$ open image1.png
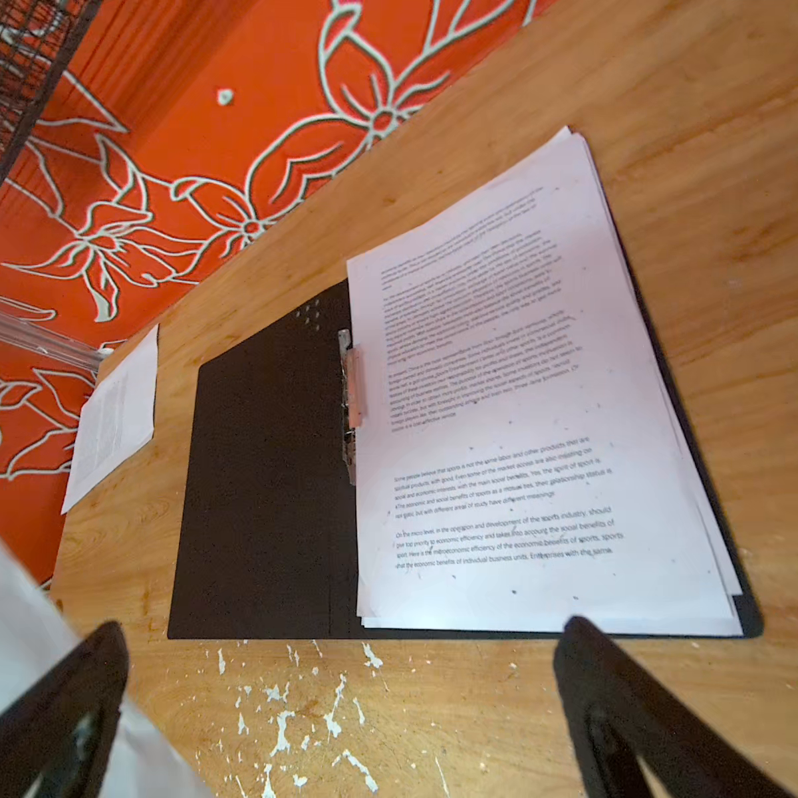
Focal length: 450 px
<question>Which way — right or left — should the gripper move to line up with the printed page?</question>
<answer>Right.</answer>
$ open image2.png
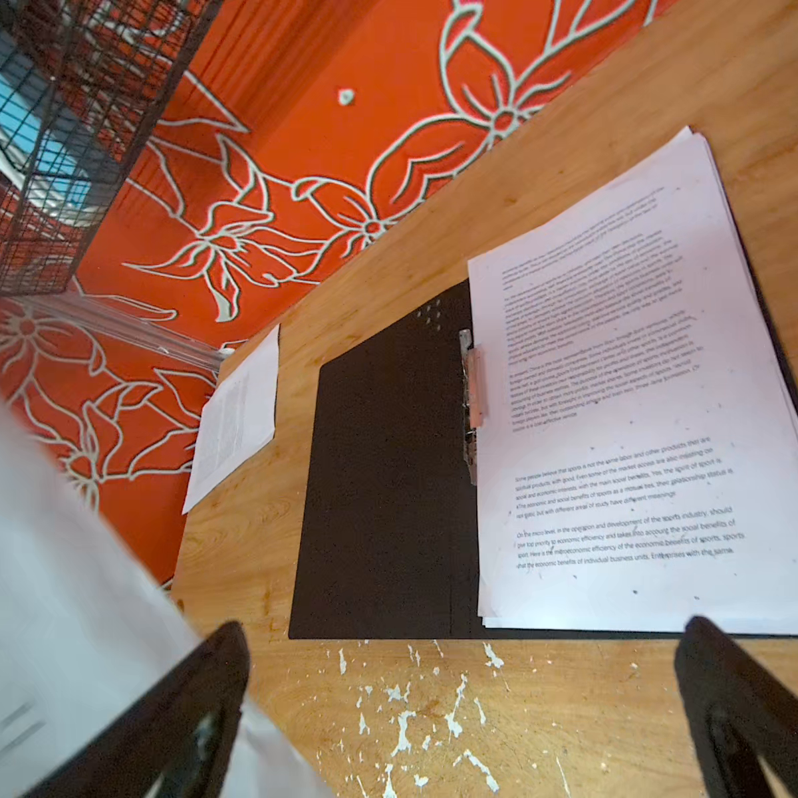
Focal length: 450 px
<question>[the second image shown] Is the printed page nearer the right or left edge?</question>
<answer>Right.</answer>
